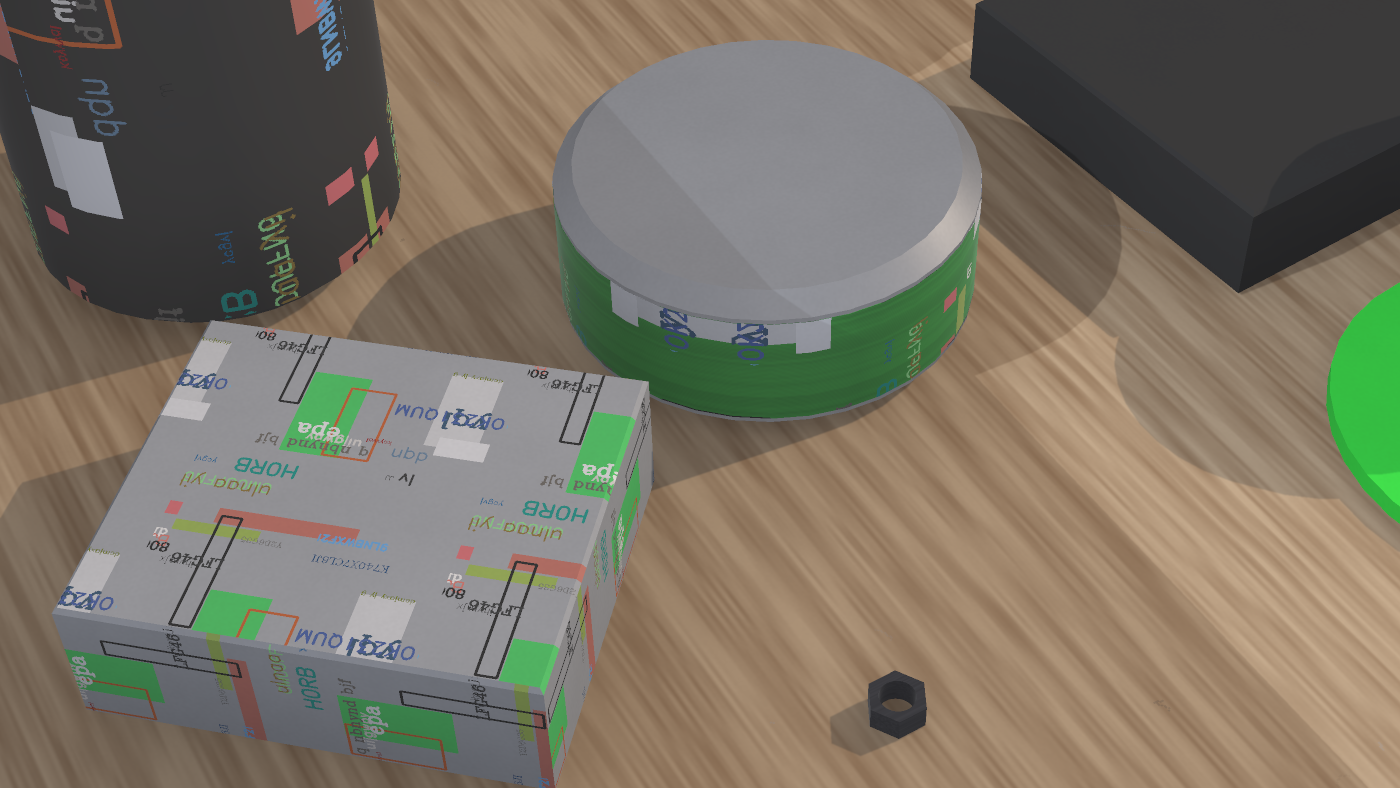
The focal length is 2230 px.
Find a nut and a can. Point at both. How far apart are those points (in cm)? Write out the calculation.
Nut: at (897, 690), depth ≈ 38.8 cm
Can: at (767, 229), depth ≈ 42.5 cm
Gap in the image plane ≈ 8.6 cm
Depth gap = 42.5 - 38.8 = 3.7 cm
Distance = √(gap in the image plane² + depth gap²) = √(8.6² + 3.7²) = 9.4 cm
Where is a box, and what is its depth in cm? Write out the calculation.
Location: (366, 552)
Opposite edges: (112, 501), (618, 589)
Span in pixels = √((618 - 112)² + (589 - 501)²) = 514 px
True span ≈ 9.0 cm
Distance from the camera = focal length · true span / span in pixels = 2230 · 9.0 / 514 = 39.0 cm
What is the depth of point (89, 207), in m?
0.435
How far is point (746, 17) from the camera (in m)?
0.532
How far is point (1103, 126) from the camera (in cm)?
47.5
